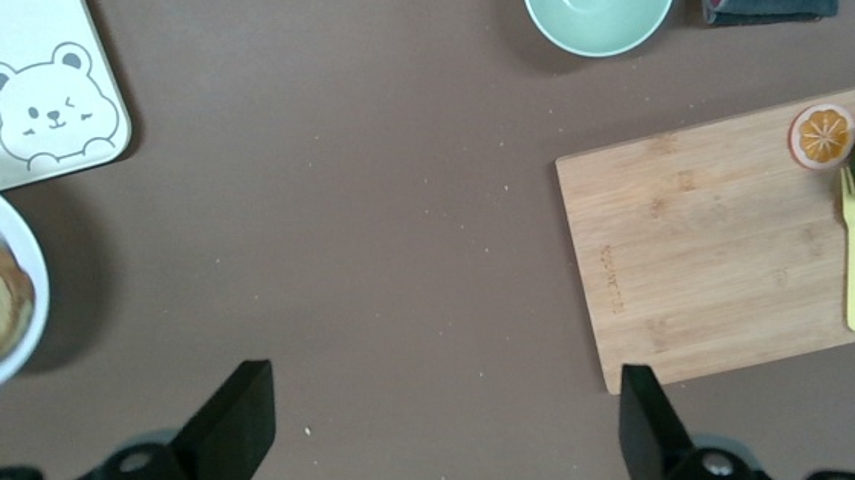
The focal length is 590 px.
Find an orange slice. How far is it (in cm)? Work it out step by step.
Position in the image: (825, 130)
Opposite edges: (790, 137), (854, 137)
Size in the image = 854 - 790 = 64 px
Actual size ≈ 5.6 cm
Depth = focal length × actual size / size in the image = 590 × 5.6 / 64 = 51.6 cm
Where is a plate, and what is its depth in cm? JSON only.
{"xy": [19, 238], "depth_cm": 52.1}
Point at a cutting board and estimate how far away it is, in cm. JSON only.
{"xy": [709, 241], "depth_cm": 53.5}
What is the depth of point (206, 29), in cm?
52.2
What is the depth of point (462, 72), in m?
0.525
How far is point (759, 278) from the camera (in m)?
0.541
